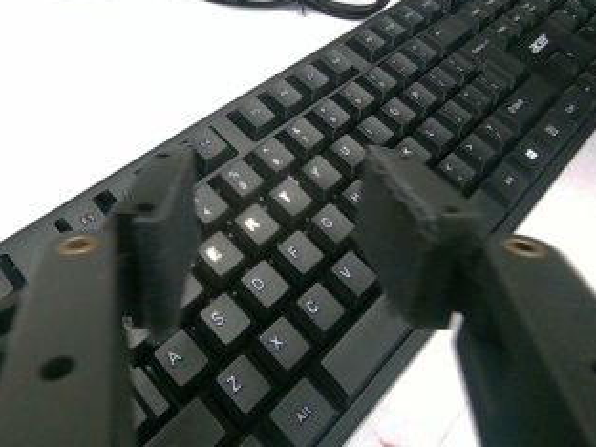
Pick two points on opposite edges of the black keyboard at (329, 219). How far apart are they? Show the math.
True span ≈ 13.3 cm
Opposite edges: (251, 91), (411, 353)
Span in pixels = √((411 - 251)² + (353 - 91)²) = 307 px
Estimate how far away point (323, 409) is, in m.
0.131
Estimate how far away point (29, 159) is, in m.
0.182
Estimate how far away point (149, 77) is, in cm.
21.5
